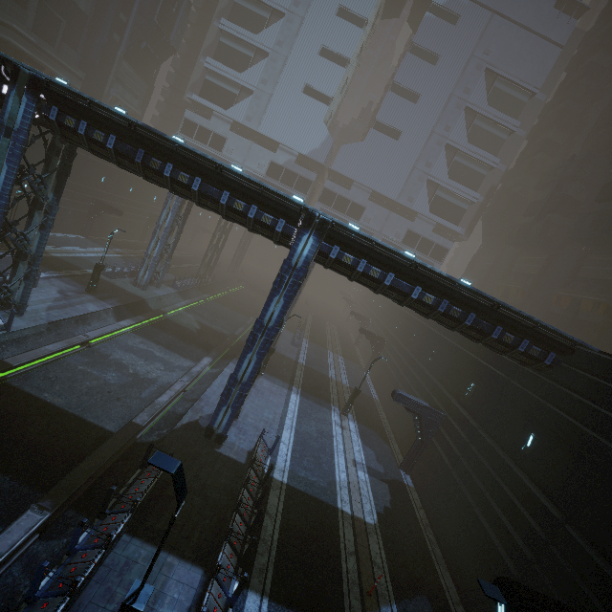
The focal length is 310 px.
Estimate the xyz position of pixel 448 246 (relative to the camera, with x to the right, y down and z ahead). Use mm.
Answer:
(24206, -10120, 51812)

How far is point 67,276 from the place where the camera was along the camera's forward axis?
2497cm

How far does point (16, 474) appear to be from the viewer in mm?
10875

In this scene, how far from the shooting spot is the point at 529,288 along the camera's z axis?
4025 cm

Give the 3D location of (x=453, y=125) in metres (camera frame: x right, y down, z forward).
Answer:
(23.54, -28.72, 48.75)

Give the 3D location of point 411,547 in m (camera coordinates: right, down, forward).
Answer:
(5.09, 11.63, 14.73)

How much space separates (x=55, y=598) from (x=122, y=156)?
49.3ft

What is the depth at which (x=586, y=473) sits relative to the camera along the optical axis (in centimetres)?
1102

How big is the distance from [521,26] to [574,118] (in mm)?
15920

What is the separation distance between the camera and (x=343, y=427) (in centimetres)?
2259

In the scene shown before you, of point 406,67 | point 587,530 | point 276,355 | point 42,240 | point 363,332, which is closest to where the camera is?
point 587,530

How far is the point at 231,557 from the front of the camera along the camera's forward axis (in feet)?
32.8

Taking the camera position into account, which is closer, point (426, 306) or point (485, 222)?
point (426, 306)

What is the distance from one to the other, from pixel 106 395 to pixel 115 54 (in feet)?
172

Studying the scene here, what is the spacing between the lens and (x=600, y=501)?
10.3m

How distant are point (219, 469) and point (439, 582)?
10942mm

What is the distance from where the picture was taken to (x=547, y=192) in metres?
42.5

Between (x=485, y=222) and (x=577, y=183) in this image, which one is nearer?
(x=577, y=183)

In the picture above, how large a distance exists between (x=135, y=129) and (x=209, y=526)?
1600 centimetres

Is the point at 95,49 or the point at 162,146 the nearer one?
the point at 162,146

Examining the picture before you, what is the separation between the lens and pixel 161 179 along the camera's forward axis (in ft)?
44.5

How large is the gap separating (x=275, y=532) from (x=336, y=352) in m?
29.4

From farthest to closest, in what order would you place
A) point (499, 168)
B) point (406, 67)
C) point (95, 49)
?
point (499, 168) > point (406, 67) > point (95, 49)
